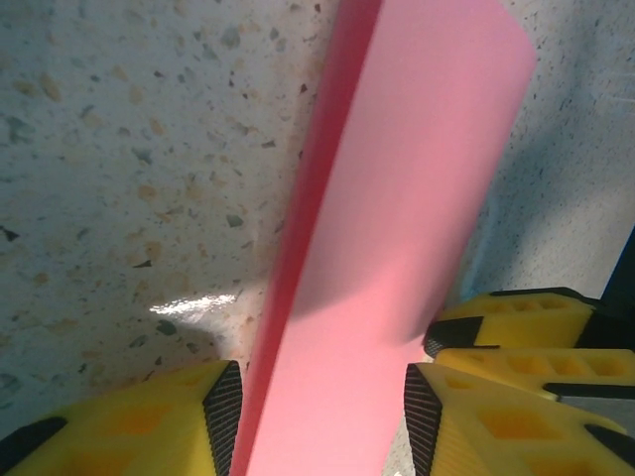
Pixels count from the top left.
The direct distance between point [243, 164] and the paper at pixel [397, 198] works out to 54mm.
The distance of point [227, 241] from point [224, 125] is about 24mm.
Straight-line distance, point [433, 372] to point [504, 408]: 16mm.
Of the paper at pixel [397, 198] and point [243, 164], the camera is farther from the paper at pixel [397, 198].
Of point [224, 125] and point [262, 379], the one sitting further away is point [262, 379].
From the camera's viewpoint, the closer of point [504, 408] and point [521, 82] is point [504, 408].
The camera's distance to point [433, 372] comes out to 81mm.
Point [227, 241] appears at a camera distance of 83mm.
